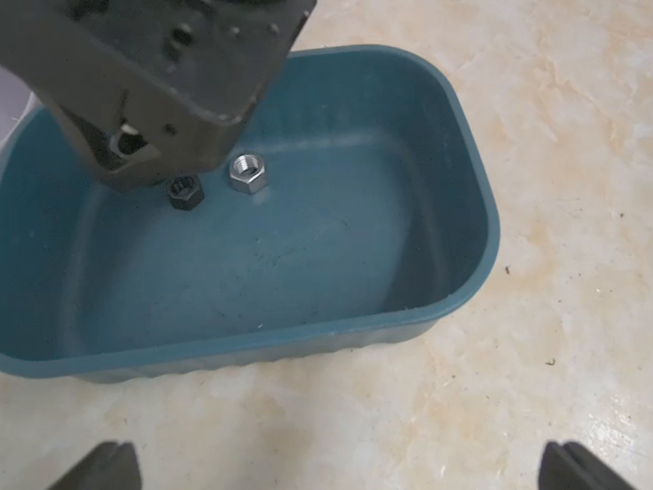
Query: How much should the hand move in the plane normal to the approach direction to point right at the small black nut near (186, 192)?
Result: The alignment correction needed for the small black nut near (186, 192) in gripper coordinates is 8.6 cm left and 3.0 cm down.
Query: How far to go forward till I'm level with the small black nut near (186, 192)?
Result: I'd say 18.6 cm.
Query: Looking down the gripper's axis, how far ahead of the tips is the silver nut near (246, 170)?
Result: Estimated 20.0 cm.
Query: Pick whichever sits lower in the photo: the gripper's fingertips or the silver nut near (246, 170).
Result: In the photo, the gripper's fingertips appear lower than the silver nut near (246, 170).
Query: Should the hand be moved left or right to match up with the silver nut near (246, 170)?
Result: Left, I think.
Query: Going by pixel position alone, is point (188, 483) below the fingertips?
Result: Yes.
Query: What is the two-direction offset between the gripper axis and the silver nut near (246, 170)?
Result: The alignment correction needed for the silver nut near (246, 170) in the gripper frame is 5.0 cm left and 2.3 cm down.
